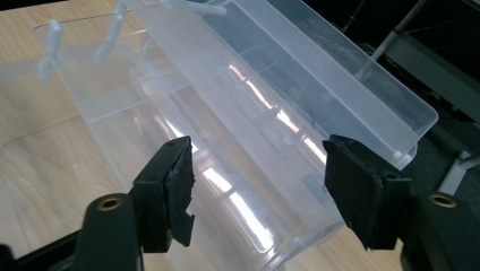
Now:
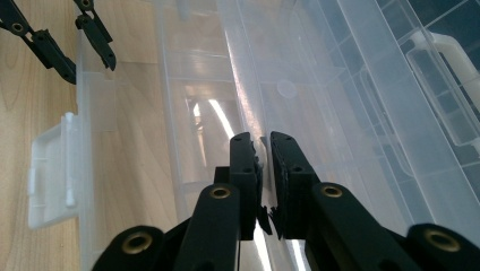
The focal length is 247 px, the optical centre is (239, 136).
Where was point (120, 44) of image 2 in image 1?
[8, 123]
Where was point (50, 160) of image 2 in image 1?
out of view
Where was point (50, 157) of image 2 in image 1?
out of view
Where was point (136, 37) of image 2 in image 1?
[23, 110]
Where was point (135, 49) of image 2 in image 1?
[25, 121]
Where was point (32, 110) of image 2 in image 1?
out of view
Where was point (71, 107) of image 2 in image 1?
out of view
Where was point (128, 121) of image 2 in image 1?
[40, 191]
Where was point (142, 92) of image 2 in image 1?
[45, 158]
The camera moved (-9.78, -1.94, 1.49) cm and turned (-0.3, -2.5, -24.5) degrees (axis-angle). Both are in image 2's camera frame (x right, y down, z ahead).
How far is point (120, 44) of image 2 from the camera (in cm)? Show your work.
Match in image 1: (8, 123)
Lens distortion: small
With the camera's turn undone = (8, 123) rotated by (0.3, 2.5, 24.5) degrees = (52, 33)
Disparity in x = 52 - 120 = -68 px
Pixels from centre = 52 - 239 = -187 px
Depth = (focal length * move right - pixels from centre * move ahead) / disparity = (247 * (-9.78) - (-187) * 1.49) / (-68) = (-2415.66 - (-278.63)) / (-68) = -2137.03 / (-68) = 31.4 cm
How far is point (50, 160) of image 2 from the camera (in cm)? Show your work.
Match in image 1: out of view, so can't triangulate
Depth by eye: about 18.3 cm
